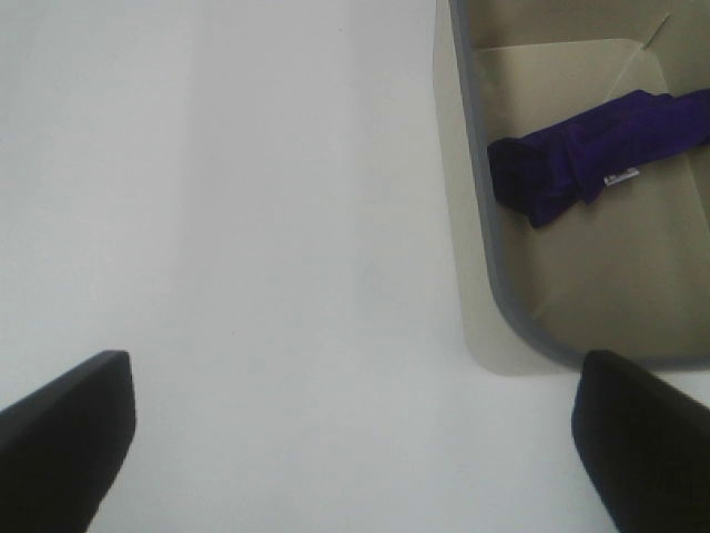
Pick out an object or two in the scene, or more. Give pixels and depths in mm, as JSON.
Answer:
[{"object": "purple towel", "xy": [588, 156], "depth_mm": 410}]

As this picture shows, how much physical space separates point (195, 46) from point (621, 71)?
1.335 feet

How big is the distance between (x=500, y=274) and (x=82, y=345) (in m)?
0.359

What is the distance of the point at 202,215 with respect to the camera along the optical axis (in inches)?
19.34

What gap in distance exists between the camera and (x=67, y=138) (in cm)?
51.6

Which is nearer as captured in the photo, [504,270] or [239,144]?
[504,270]

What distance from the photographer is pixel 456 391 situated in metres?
0.443

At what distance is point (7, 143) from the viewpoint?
1.688ft

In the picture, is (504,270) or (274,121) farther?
(274,121)

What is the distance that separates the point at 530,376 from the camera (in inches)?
17.42

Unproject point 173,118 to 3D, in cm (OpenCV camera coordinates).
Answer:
(-17.0, -12.1, 52.1)

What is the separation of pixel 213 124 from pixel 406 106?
18.1 centimetres

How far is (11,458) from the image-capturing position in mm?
78

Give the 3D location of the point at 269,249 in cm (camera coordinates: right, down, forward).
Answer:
(-7.5, 0.2, 48.1)

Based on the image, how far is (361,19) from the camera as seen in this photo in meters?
0.551

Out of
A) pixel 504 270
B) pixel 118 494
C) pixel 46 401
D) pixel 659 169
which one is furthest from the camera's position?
pixel 659 169

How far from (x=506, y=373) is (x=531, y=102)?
0.835ft

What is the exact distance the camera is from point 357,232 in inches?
19.08
